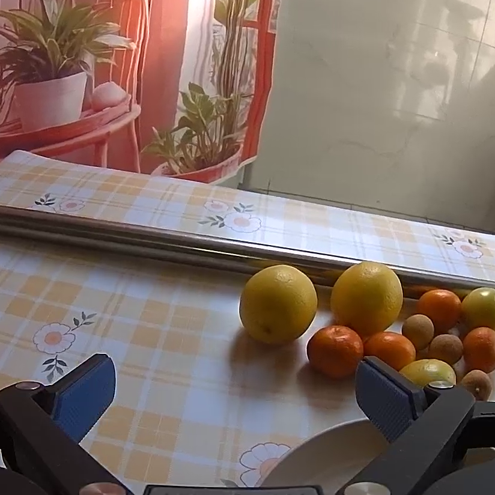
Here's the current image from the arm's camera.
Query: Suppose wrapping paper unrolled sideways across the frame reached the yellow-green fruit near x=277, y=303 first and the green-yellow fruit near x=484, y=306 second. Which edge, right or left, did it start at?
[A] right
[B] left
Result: [B] left
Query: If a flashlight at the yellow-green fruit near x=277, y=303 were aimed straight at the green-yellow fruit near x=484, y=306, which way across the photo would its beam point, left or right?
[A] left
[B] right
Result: [B] right
